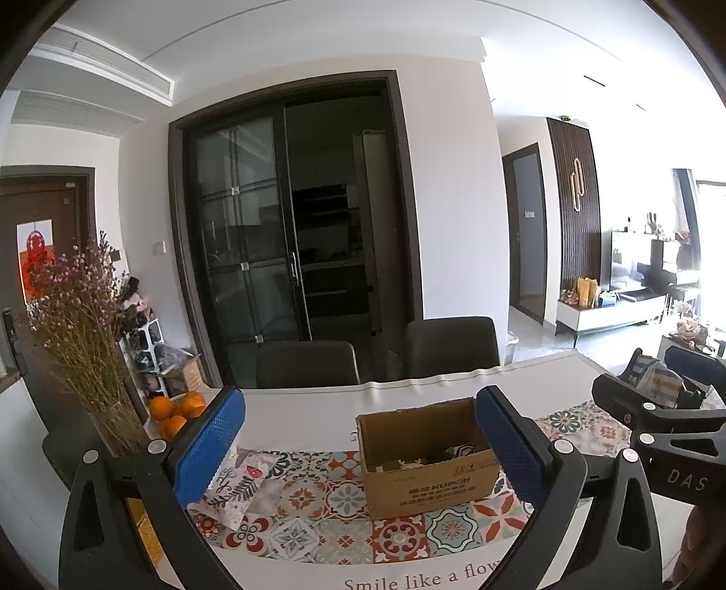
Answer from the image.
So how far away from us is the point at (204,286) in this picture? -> About 173.6 centimeters
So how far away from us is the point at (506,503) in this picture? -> About 37.3 centimeters
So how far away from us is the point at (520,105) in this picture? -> About 187.4 centimeters
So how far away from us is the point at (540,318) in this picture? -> About 294.6 centimeters
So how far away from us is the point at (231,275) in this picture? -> About 174.1 centimeters
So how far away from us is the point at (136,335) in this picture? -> About 151.8 centimeters
